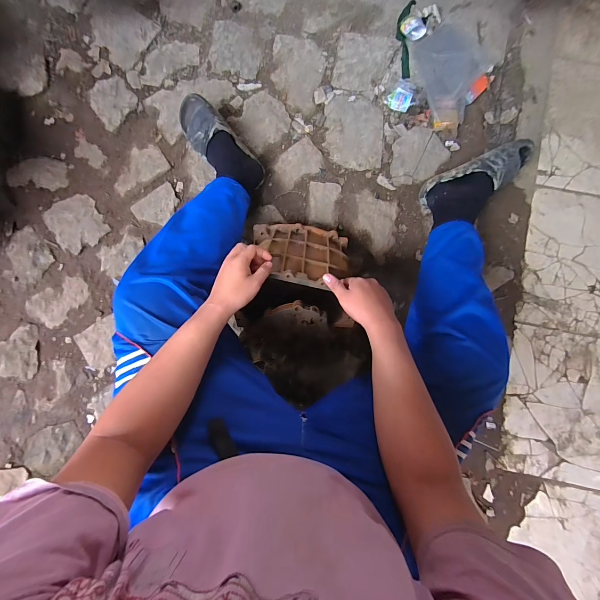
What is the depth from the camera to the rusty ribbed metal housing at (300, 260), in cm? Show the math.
Opposite edges: (253, 242), (348, 260)
Real size across the view: about 22.6 cm
Size in the image = sqrt((348 - 253)^2 + (260 - 242)^2) = 97 px
Focal length: about 300 px
Distance = focal length * real size / size in the image = 300 * 22.6 / 97 = 69.9 cm
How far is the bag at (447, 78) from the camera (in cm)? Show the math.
Opposite edges: (426, 34), (456, 130)
Real size across the view: about 29.5 cm
Size in the image = sqrt((456 - 426)^2 + (130 - 34)^2) = 101 px
Distance = focal length * real size / size in the image = 300 * 29.5 / 101 = 87.6 cm
